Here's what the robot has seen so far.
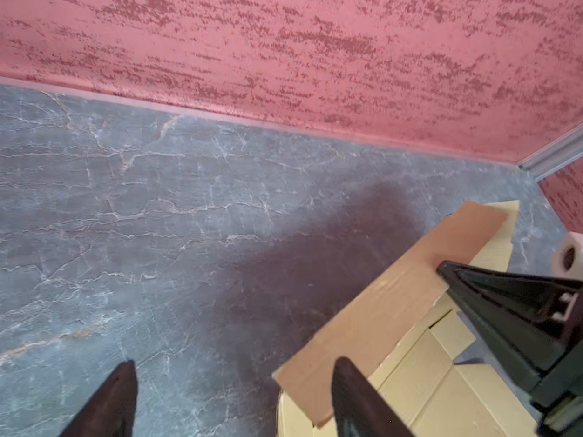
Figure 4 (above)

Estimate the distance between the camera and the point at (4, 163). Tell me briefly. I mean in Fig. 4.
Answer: About 26.1 cm from the camera.
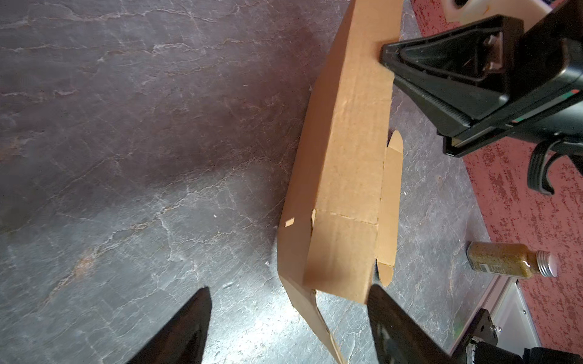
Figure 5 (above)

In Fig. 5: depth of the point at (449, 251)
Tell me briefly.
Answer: 42.7 cm or so.
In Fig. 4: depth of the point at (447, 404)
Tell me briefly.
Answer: About 36.8 cm.
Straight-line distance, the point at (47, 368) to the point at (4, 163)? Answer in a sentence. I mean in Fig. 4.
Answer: It's about 18.9 cm.
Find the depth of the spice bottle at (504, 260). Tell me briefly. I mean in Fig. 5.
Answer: Close to 40.3 cm.
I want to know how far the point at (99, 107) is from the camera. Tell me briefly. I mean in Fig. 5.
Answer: About 19.3 cm from the camera.
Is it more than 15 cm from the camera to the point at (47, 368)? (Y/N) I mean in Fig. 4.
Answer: Y
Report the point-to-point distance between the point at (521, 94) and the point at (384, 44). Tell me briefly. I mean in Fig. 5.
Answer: About 8.6 cm apart.
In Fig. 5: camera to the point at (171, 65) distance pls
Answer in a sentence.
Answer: The camera is 22.9 cm from the point at (171, 65).
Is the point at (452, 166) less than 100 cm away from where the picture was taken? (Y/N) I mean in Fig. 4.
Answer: Y
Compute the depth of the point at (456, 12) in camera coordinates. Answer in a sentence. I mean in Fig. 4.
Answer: I'd estimate 38.8 cm.
